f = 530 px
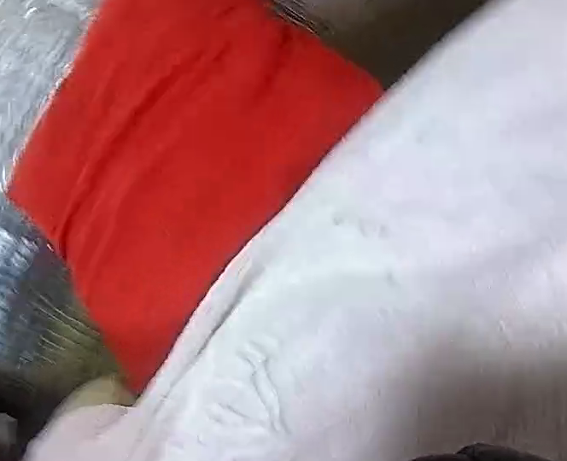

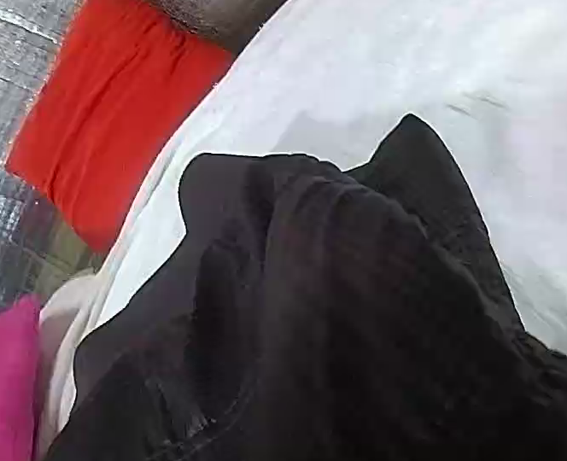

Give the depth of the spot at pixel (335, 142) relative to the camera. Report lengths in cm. 31.4 cm
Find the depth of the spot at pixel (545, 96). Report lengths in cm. 19.1 cm
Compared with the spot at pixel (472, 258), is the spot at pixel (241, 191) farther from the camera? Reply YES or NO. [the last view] YES
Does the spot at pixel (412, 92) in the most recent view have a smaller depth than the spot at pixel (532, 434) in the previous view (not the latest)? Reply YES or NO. NO
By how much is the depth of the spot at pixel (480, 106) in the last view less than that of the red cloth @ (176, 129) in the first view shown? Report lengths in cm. 28.4 cm
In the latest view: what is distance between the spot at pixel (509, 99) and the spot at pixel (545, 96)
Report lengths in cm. 1.9 cm
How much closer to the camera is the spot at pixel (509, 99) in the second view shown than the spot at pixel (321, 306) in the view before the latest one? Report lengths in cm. 6.0 cm
